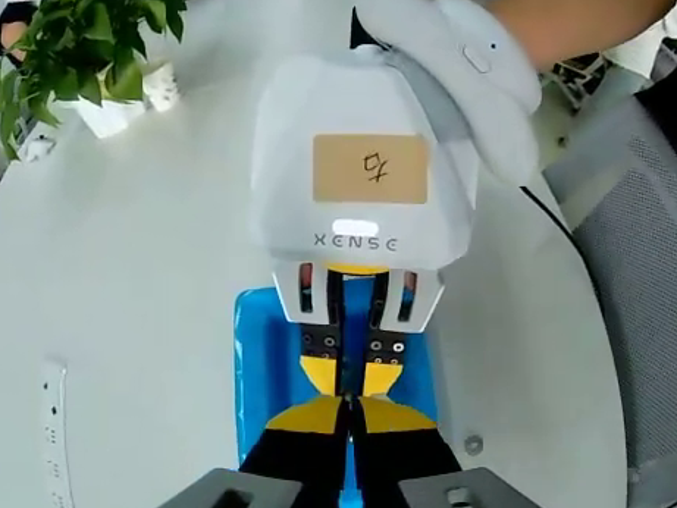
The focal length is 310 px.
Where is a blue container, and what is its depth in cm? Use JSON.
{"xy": [272, 382], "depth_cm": 21.7}
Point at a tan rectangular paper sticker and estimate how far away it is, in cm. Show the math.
Position in the image: (357, 168)
Opposite edges: (313, 167), (426, 169)
Size in the image = √((426 − 313)² + (169 − 167)²) = 113 px
Real size ≈ 2.5 cm
Depth = focal length × real size ÷ size in the image = 310 × 2.5 ÷ 113 = 6.9 cm
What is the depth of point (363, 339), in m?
0.23
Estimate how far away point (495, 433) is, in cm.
19.5
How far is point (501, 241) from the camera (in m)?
0.28
